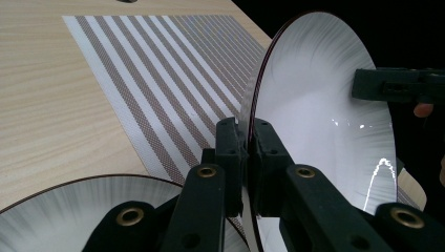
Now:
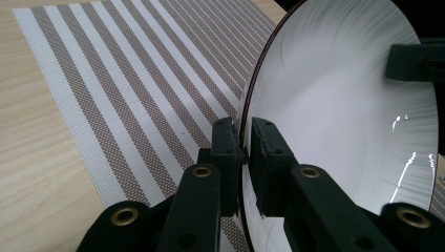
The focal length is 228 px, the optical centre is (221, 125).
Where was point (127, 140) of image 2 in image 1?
[153, 115]
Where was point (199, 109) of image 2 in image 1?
[205, 100]
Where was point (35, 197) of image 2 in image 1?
[90, 146]
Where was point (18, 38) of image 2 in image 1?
[68, 37]
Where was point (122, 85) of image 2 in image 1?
[147, 77]
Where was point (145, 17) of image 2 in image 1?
[161, 30]
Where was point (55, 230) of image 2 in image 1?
[106, 169]
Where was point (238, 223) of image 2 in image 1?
hidden
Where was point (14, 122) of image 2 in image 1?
[70, 95]
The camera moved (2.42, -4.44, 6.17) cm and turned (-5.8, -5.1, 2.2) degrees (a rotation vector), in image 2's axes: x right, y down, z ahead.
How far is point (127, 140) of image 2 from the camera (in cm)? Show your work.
Match in image 1: (153, 115)
Lens distortion: small
With the camera's turn undone = (153, 115) rotated by (5.8, 5.1, -2.2) degrees = (173, 94)
Disparity in x = 173 − 127 = 46 px
Pixels from centre = 173 − 221 = -48 px
Depth = (focal length × move right − pixels from centre × move ahead) ÷ disparity = (228 × 2.42 − (-48) × 6.17) ÷ 46 = (551.76 − (-296.16)) ÷ 46 = 847.92 ÷ 46 = 18.4 cm
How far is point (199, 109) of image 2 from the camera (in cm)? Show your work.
Match in image 1: (205, 100)
Lens distortion: small
With the camera's turn undone = (205, 100) rotated by (5.8, 5.1, -2.2) degrees = (224, 77)
Disparity in y = 77 − 109 = -32 px
Pixels from centre = 77 − 125 = -48 px
Depth = (focal length × move down − pixels from centre × move ahead) ÷ disparity = (228 × (-4.44) − (-48) × 6.17) ÷ (-32) = (-1012.32 − (-296.16)) ÷ (-32) = -716.16 ÷ (-32) = 22.4 cm
